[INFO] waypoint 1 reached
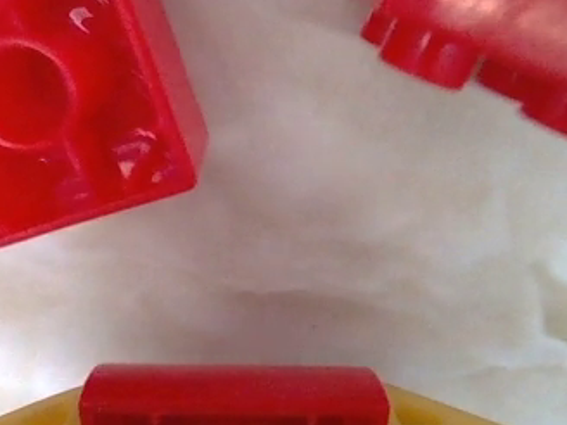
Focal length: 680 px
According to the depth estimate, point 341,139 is 3.8 inches from the camera.
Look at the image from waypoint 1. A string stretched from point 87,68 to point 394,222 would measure 2.0 inches.
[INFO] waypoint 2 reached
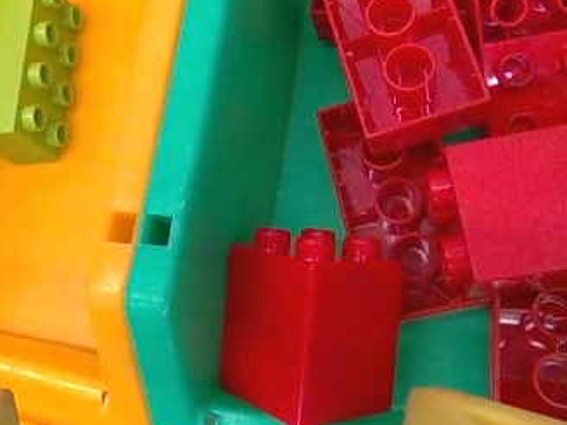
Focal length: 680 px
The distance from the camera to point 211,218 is 6.4 inches.
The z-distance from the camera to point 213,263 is 6.5 inches.
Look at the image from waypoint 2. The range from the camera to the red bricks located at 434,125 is 6.9 inches.
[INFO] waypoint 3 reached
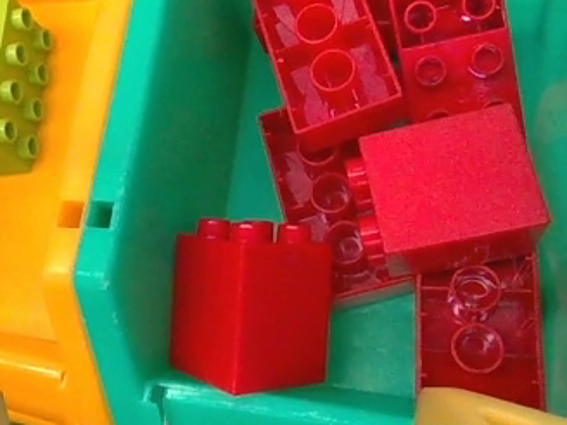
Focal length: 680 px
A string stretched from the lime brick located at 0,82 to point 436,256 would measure 6.6 inches.
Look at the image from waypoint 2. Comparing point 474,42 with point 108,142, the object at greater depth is point 108,142.
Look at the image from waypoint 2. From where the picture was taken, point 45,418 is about 7.4 inches away.
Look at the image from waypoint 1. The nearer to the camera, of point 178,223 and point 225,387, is point 225,387.
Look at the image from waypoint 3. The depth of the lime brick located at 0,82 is 9.5 inches.
